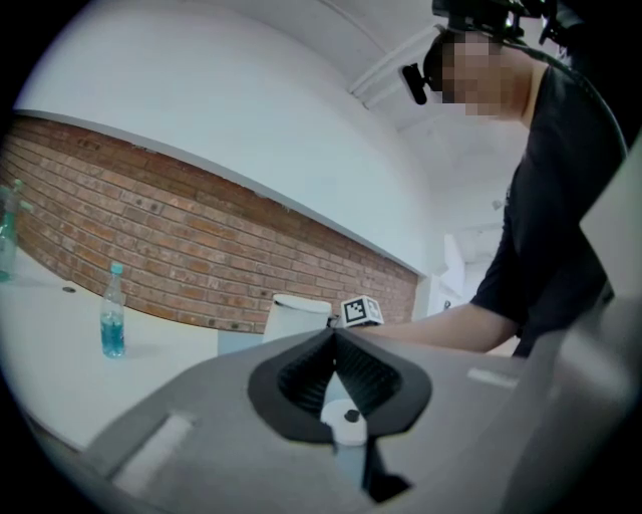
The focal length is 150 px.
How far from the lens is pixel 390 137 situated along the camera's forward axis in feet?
4.317

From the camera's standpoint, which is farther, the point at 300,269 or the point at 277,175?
the point at 300,269

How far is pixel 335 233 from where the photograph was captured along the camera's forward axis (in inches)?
38.72

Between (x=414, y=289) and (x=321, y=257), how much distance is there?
60.10 inches

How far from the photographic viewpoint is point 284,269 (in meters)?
0.768

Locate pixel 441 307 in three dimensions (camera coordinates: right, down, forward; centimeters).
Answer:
(271.5, 123.5, 286.1)

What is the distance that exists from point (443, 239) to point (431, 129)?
54.97 inches

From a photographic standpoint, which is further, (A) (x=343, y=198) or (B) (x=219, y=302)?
(A) (x=343, y=198)

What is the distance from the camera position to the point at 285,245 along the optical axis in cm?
77.5

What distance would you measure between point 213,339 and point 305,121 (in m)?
1.170

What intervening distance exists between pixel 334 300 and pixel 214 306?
684 mm

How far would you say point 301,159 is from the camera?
2.259 ft

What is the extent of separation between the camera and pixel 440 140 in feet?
4.452

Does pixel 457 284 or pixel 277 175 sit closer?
pixel 277 175

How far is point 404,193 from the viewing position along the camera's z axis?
1.371 meters

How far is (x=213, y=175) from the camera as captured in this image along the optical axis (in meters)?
0.557

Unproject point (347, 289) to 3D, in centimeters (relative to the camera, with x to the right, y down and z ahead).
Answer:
(16.5, 24.8, 103.3)
